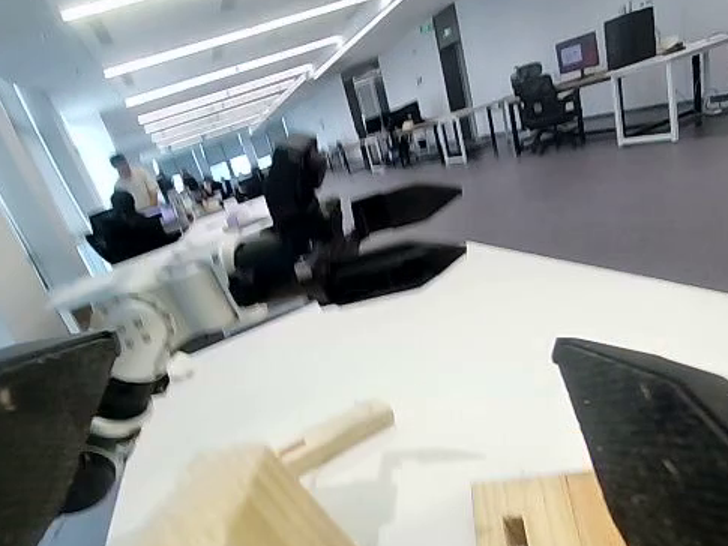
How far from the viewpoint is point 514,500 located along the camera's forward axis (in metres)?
0.296

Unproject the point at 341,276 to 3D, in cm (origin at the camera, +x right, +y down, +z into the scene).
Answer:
(-1.3, 0.2, 25.3)

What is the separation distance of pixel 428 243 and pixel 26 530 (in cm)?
20.4

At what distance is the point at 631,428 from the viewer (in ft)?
0.240

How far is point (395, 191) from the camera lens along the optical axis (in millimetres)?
326

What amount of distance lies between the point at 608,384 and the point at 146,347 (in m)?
0.282

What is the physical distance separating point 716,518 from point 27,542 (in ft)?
0.317

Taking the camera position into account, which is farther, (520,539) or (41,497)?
(520,539)

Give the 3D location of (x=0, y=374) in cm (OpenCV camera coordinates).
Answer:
(-5.1, 1.4, 6.1)

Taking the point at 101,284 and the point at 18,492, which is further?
the point at 101,284

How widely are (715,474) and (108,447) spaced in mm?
340

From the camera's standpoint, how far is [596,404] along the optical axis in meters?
0.083

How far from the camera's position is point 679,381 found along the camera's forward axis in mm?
66

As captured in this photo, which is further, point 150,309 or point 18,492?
point 150,309

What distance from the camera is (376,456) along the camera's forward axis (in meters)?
0.413

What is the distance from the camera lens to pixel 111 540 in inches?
15.78

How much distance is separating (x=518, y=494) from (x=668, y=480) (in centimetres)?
26.9

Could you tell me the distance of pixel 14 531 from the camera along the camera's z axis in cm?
6.1

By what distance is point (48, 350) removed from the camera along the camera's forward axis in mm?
72

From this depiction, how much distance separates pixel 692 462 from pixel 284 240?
248 mm

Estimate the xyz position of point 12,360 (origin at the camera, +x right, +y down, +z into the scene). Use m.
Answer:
(-0.052, 0.013, 0.064)
